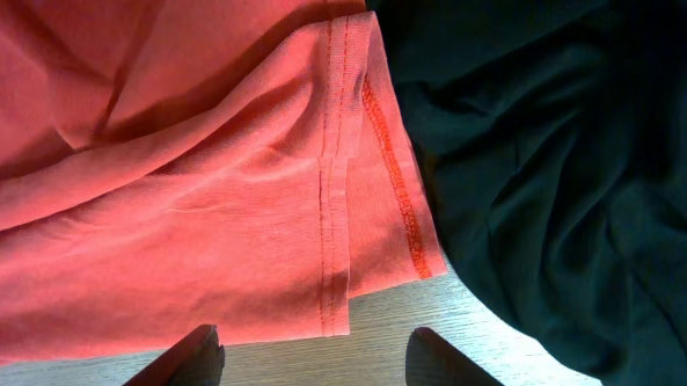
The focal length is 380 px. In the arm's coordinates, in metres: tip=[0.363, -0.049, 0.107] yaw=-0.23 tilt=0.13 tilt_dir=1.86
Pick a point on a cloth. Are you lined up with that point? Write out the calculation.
Cloth: pixel (183, 191)
Where the gripper would land: (327, 210)
Offset right in the image ≈ -0.069 m
Offset up in the image ≈ 0.014 m
Image right, in the arm's axes = (cos(yaw), sin(yaw)) = (cos(-0.23), sin(-0.23)) = (0.974, -0.228)
Image up, in the arm's axes = (-sin(yaw), cos(yaw)) = (0.228, 0.974)
Move = offset right · image right + offset up · image up = -0.069 · (0.974, -0.228) + 0.014 · (0.228, 0.974) = (-0.064, 0.029) m
Target = tip + move = (0.363, -0.049) + (-0.064, 0.029) = (0.299, -0.020) m
Length of the move = √((-0.064)² + 0.029²) = 0.070 m
Lined up (within 0.02 m)? 0.070 ≥ 0.02, so no
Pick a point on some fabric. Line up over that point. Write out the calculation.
Fabric: pixel (541, 82)
Where the gripper would land: (327, 210)
Offset right in the image ≈ 0.088 m
Offset up in the image ≈ 0.065 m
Image right, in the arm's axes = (cos(yaw), sin(yaw)) = (cos(-0.23), sin(-0.23)) = (0.974, -0.228)
Image up, in the arm's axes = (-sin(yaw), cos(yaw)) = (0.228, 0.974)
Move = offset right · image right + offset up · image up = 0.088 · (0.974, -0.228) + 0.065 · (0.228, 0.974) = (0.101, 0.043) m
Target = tip + move = (0.363, -0.049) + (0.101, 0.043) = (0.464, -0.006) m
Length of the move = √(0.101² + 0.043²) = 0.110 m
Lined up before moving (within 0.02 m)? 0.110 ≥ 0.02, so no
